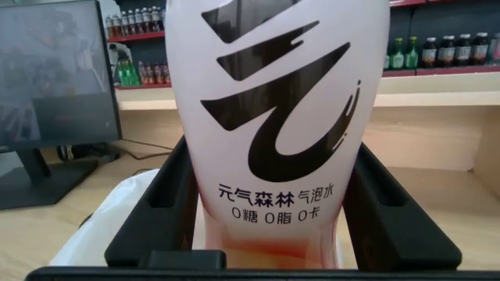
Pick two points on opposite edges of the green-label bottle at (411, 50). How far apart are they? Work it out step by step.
True size ≈ 20.5 cm
Edge pixels: (411, 37), (411, 68)
Size in pixels = 68 - 37 = 31 px
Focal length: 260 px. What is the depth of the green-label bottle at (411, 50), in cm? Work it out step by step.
Depth = focal length × true size / size in pixels = 260 × 20.5 / 31 = 171.9 cm
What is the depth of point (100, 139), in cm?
54.4
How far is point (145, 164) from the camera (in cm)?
65.8
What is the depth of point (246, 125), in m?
0.066
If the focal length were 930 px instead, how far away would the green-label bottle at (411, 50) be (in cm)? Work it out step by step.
Depth = focal length × true size / size in pixels = 930 × 20.5 / 31 = 615.0 cm
